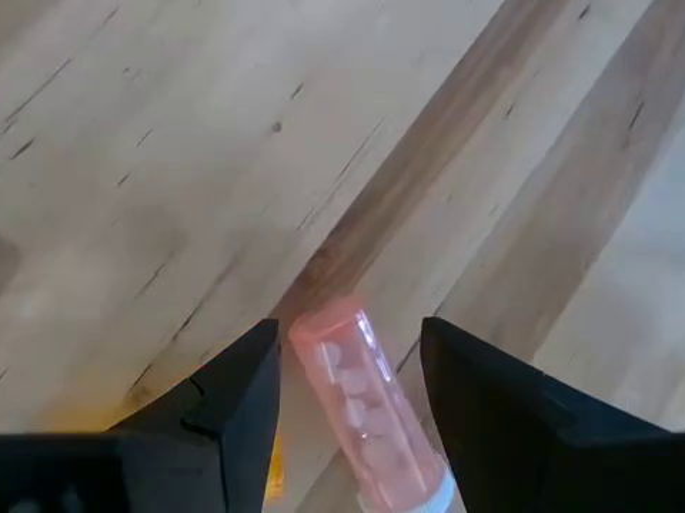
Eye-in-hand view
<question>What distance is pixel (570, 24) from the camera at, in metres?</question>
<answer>Roughly 0.157 metres from the viewpoint.</answer>
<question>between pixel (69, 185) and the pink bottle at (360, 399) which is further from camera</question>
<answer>The pink bottle at (360, 399) sits farther back.</answer>
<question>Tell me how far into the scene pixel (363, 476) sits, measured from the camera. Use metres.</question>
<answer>Around 0.131 metres.</answer>
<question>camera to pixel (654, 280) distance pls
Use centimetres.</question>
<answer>Maybe 18.4 centimetres.</answer>
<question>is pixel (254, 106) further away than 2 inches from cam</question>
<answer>yep</answer>
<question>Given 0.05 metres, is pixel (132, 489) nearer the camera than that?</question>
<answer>yep</answer>
